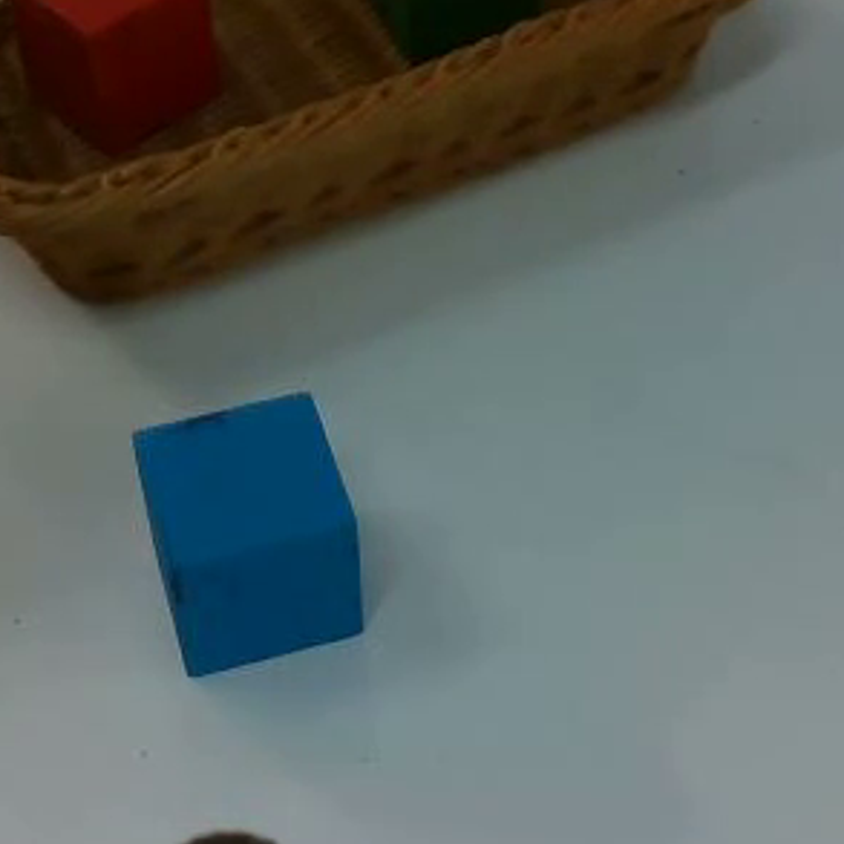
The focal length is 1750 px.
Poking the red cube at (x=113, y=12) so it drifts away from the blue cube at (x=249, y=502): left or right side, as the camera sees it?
right
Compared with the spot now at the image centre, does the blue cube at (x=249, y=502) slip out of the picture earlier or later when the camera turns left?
later
